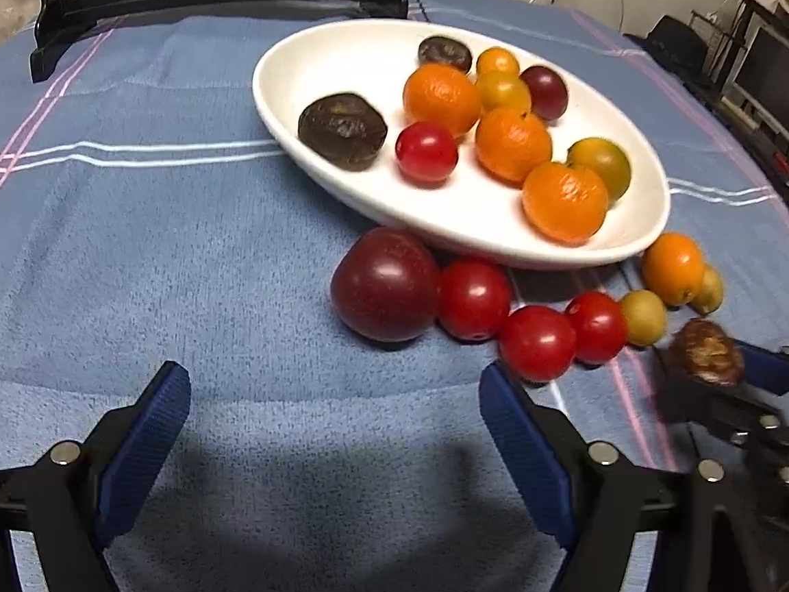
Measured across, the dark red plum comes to 3.7 centimeters.
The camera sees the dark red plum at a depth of 13.4 centimeters.
